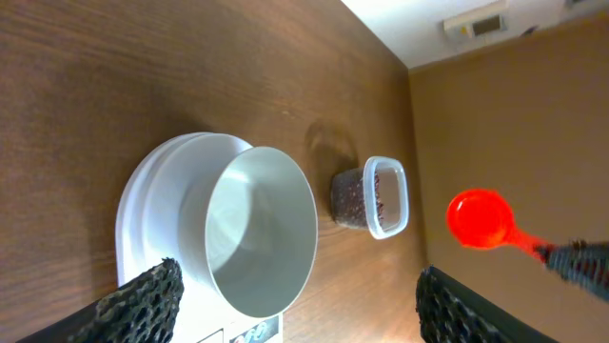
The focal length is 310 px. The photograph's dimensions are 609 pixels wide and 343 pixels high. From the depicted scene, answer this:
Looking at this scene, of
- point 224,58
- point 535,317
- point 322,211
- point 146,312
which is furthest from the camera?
point 535,317

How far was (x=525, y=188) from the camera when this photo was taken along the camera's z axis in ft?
2.55

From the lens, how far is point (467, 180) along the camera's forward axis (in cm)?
84.5

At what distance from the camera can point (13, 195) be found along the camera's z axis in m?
0.17

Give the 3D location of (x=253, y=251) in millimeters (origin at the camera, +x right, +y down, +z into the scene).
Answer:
(-44, 67, 263)

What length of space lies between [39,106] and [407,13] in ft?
2.17

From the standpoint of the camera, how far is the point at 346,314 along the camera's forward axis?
0.47 m

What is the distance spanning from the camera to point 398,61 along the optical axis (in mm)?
855

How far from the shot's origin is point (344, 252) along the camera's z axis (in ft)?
1.61

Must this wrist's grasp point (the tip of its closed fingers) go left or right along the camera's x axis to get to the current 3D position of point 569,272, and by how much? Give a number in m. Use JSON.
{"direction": "right", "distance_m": 0.230}

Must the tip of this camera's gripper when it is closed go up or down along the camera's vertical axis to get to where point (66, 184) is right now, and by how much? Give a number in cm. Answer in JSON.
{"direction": "up", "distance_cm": 2.6}

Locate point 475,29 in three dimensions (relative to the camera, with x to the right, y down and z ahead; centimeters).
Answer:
(40.4, -34.0, 72.7)

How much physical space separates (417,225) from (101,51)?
0.80m

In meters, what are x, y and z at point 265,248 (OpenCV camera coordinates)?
(-0.034, 0.066, 0.271)

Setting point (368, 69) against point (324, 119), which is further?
point (368, 69)

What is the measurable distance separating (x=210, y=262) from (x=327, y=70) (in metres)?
0.38

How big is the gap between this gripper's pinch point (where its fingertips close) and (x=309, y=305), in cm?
33.1

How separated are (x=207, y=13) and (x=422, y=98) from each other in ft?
2.50

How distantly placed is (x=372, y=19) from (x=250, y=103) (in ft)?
1.46

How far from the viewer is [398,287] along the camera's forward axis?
2.210 ft

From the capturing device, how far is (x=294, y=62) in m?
0.42

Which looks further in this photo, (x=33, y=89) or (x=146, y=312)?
(x=33, y=89)

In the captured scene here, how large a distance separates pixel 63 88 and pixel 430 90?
0.90 metres

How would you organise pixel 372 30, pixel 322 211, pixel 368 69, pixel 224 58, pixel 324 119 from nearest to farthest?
1. pixel 224 58
2. pixel 322 211
3. pixel 324 119
4. pixel 368 69
5. pixel 372 30

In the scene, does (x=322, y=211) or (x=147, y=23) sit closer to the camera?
(x=147, y=23)

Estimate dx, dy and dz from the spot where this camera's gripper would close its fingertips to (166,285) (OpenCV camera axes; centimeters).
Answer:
(-4.0, 0.0, -0.4)

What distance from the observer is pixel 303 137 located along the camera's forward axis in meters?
0.42
